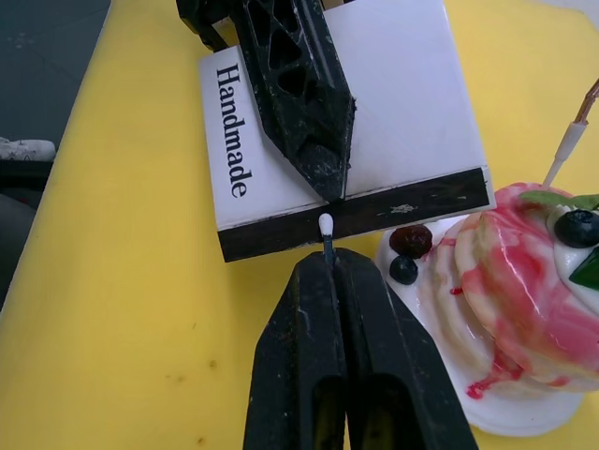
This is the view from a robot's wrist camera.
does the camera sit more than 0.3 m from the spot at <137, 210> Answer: nope
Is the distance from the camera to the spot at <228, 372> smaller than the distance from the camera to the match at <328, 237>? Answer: nope
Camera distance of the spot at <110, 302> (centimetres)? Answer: around 14.9 cm
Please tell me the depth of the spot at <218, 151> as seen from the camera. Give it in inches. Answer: around 4.9 in
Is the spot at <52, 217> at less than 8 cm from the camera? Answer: nope
